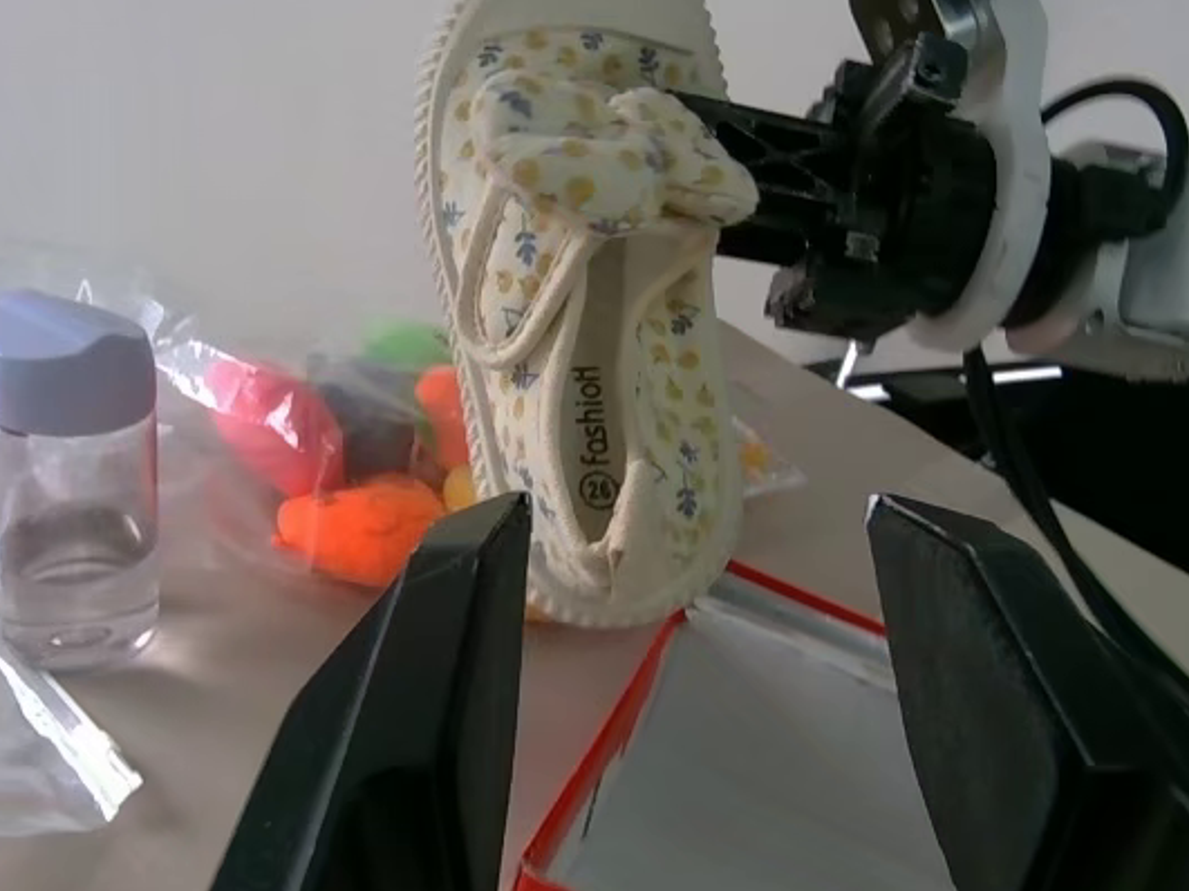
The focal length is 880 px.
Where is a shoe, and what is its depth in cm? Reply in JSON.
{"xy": [576, 193], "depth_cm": 18.1}
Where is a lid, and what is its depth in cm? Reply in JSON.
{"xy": [63, 368], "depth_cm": 27.4}
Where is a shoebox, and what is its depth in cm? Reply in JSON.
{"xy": [742, 686], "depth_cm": 34.9}
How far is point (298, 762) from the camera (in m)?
0.062
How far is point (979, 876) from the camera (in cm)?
7.3
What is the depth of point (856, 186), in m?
0.226
